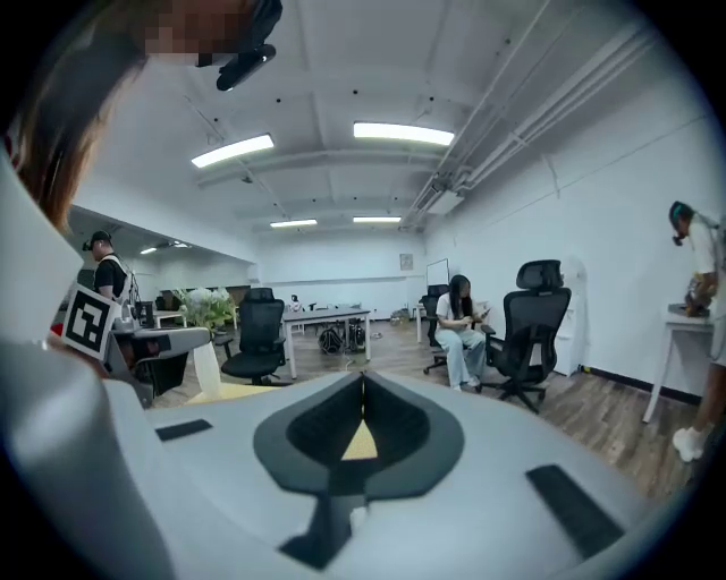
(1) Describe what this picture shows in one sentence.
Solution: A fisheye view past a gripper's dark jaws shows a white-walled room with a wood-look floor, desks, black office chairs, white flowers and several people, one of them seated.
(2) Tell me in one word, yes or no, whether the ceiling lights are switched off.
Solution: No
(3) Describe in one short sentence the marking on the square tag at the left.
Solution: The tag has a blocky black-and-white pattern like a fiducial marker.
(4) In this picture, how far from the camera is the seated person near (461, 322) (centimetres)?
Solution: ~160 cm.
